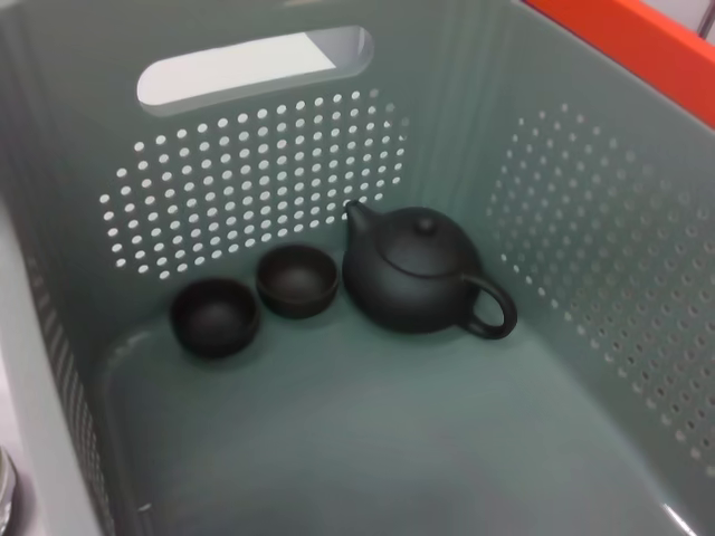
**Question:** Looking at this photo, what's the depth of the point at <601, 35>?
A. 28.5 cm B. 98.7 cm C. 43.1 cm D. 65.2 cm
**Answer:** A. 28.5 cm

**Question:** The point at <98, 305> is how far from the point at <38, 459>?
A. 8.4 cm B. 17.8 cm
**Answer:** B. 17.8 cm

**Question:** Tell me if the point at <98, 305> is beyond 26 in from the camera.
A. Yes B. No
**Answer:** B. No

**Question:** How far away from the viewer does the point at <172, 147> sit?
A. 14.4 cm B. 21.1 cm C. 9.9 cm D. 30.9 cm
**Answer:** D. 30.9 cm

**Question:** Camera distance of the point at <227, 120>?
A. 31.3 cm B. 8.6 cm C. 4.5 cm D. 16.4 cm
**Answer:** A. 31.3 cm

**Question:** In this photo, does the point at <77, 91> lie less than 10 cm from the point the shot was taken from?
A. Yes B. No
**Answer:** B. No

